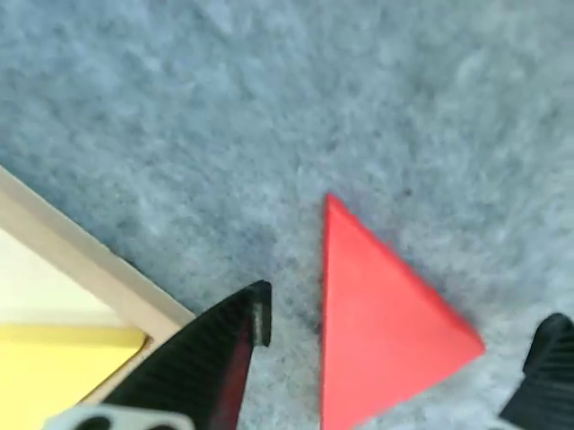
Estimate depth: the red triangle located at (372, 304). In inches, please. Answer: I'd say 4.7 inches.
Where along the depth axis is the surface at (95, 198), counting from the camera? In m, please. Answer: Depth: 0.113 metres.
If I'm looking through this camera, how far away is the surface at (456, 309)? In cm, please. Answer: About 12.6 centimetres from the camera.
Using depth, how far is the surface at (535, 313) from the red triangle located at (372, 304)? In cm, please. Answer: The distance is about 5.3 centimetres.
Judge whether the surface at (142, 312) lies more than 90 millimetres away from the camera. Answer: yes
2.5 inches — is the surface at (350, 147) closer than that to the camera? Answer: no
